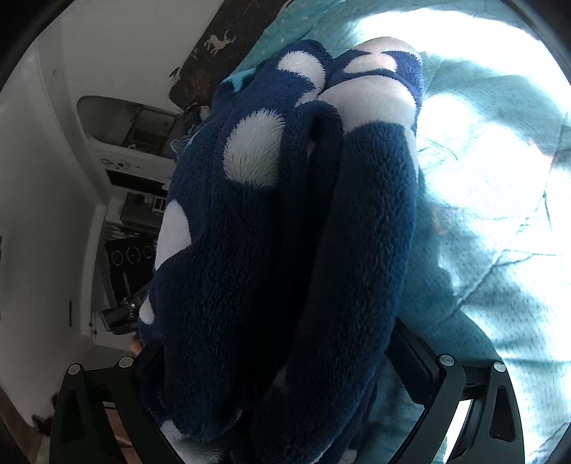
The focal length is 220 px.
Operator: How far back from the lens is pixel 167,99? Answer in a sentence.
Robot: The image puts pixel 167,99 at a depth of 128 centimetres.
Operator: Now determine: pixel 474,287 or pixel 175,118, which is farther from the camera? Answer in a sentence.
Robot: Given pixel 474,287 and pixel 175,118, the farther one from the lens is pixel 175,118.
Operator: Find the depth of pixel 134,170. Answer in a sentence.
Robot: The distance between the lens and pixel 134,170 is 244 centimetres.
